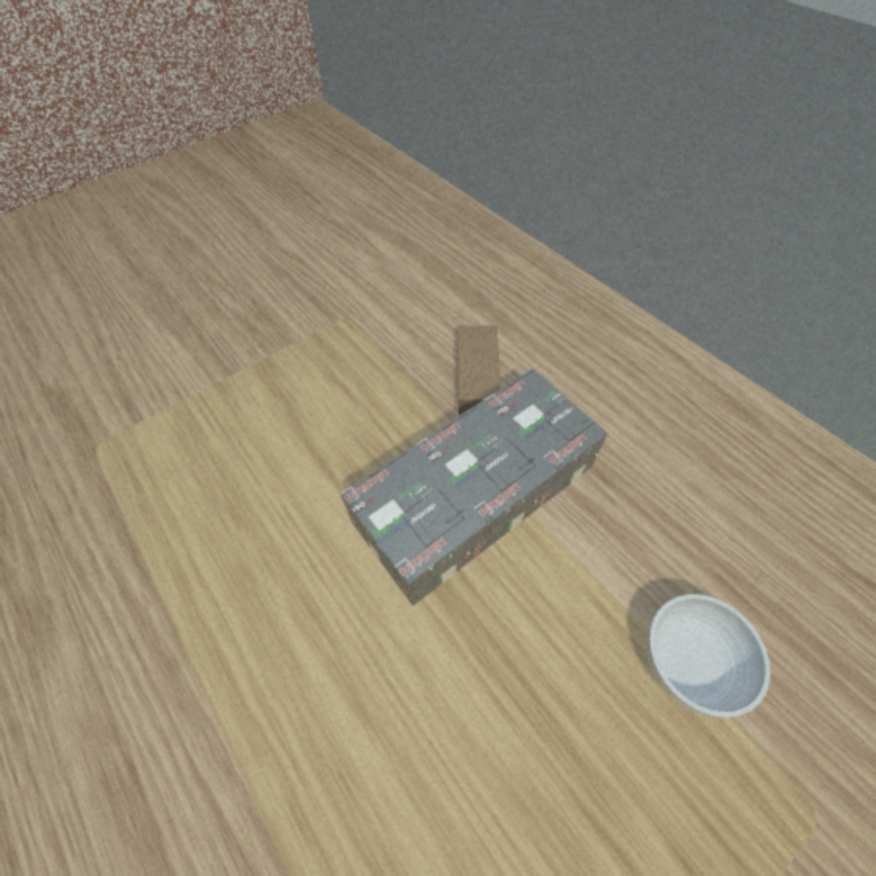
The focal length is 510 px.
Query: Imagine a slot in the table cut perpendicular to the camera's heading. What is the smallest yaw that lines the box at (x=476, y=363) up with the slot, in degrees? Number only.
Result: 89
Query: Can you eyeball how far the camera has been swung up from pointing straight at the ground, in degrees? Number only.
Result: 33
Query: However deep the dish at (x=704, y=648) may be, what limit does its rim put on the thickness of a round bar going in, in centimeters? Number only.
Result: 8.4
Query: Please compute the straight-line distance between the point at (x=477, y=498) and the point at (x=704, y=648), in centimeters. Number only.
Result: 23.3
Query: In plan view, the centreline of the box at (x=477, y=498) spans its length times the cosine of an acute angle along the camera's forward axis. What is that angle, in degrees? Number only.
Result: 54
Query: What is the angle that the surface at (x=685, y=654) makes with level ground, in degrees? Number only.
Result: 0
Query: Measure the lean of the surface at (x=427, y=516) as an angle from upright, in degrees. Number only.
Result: 90
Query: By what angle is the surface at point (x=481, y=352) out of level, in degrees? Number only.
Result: 0
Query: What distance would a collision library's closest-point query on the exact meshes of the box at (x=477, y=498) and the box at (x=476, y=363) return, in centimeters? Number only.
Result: 0.8
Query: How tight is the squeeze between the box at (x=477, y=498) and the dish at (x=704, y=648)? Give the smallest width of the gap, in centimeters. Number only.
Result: 13.7
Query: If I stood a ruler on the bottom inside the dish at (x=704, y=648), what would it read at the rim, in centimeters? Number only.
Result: 3.6
